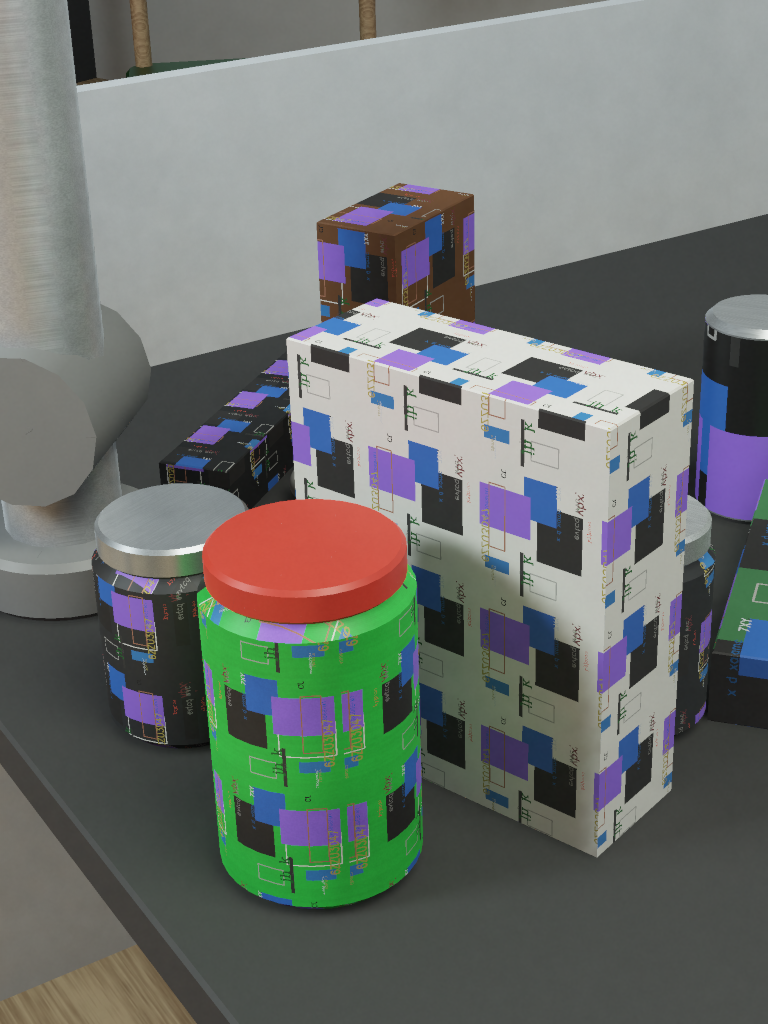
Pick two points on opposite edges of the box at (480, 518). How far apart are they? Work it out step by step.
Real span ~ 21.2 cm
Edges: (465, 797), (491, 328)
Span in pixels = sqrt((491 - 465)**2 + (797 - 328)**2) = 470 px
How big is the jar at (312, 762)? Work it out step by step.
Real span ~ 16.8 cm
Edges: (303, 499), (317, 908)
Span in pixels = sqrt((317 - 303)**2 + (908 - 499)**2) = 409 px
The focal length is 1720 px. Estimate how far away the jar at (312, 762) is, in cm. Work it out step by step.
Distance = focal length * real span / span in pixels = 1720 * 16.8 / 409 = 70.7 cm
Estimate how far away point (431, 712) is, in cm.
77.3
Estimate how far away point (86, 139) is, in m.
1.288
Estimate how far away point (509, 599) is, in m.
0.715
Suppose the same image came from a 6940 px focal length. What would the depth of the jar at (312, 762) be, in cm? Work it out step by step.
Distance = focal length * real span / span in pixels = 6940 * 16.8 / 409 = 285.1 cm
